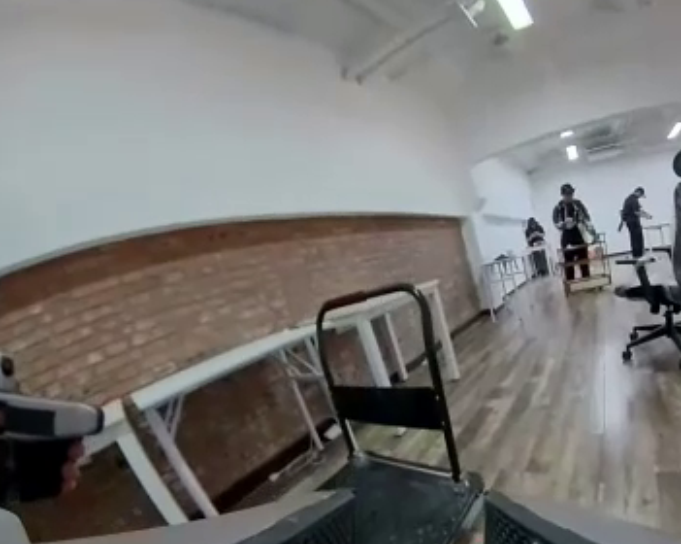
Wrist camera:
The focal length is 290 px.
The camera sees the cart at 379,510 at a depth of 0.71 m.
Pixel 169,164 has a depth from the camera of 1.48 m.
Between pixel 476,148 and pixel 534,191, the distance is 3.05 m.
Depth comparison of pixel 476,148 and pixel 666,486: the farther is pixel 476,148.
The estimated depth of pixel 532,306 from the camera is 3.37 m.
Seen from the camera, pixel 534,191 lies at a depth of 5.56 m.
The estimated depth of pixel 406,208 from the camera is 2.74 m.
